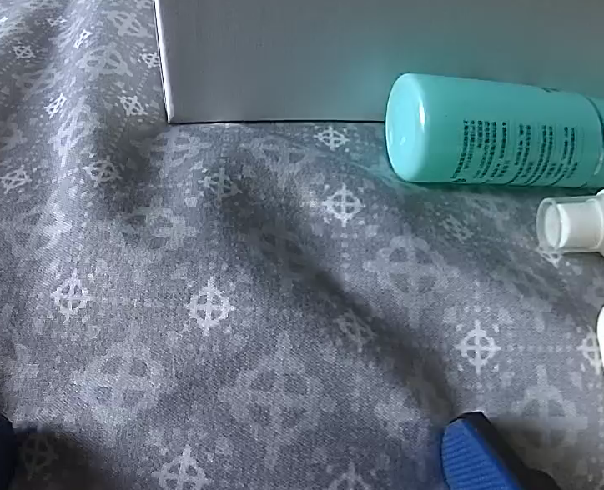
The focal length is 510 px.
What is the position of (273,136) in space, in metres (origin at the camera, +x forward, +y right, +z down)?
(0.169, -0.009, -0.037)

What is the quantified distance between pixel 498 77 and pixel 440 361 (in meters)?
0.101

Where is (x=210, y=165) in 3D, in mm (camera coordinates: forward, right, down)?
(158, -29, -25)

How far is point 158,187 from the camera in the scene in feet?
0.495

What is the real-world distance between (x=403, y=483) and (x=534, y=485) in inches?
1.49

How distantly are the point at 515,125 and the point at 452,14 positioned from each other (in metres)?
0.040

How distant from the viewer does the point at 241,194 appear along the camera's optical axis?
15.3 centimetres

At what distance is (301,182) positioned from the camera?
0.519 feet

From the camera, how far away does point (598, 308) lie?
0.147 meters

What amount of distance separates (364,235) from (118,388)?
0.266 feet

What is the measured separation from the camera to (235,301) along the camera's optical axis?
5.16 inches

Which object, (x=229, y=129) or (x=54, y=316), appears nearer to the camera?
(x=54, y=316)

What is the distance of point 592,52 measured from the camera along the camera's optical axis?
157 millimetres

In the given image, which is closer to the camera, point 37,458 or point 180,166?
point 37,458

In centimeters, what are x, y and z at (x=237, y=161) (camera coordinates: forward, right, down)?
(16.0, -2.0, -2.7)

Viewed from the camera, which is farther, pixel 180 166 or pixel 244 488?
pixel 180 166

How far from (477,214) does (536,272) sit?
1.08 inches

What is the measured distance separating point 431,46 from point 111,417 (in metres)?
0.144

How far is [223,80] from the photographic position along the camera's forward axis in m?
0.159

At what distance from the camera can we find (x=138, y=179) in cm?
15.2

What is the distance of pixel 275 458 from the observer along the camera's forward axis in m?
0.110
